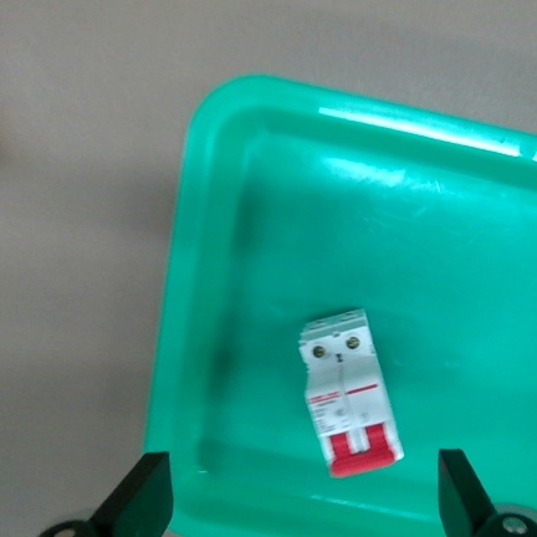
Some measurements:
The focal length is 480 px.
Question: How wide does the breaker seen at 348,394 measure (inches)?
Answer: 1.5 in.

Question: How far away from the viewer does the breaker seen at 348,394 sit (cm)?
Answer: 22.5 cm.

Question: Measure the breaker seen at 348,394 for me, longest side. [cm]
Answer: 8.3 cm.

